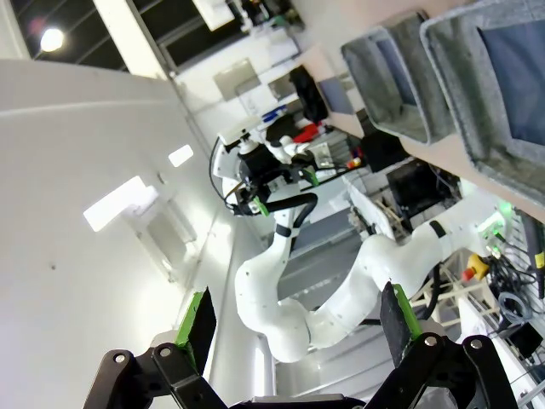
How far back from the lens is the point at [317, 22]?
About 388.2 centimetres.

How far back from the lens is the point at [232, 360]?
About 297.1 centimetres.

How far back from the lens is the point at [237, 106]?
About 601.8 centimetres.

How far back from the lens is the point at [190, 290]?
About 289.7 centimetres.

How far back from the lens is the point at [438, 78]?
About 34.6 centimetres.

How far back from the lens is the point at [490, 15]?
About 25.0 centimetres.

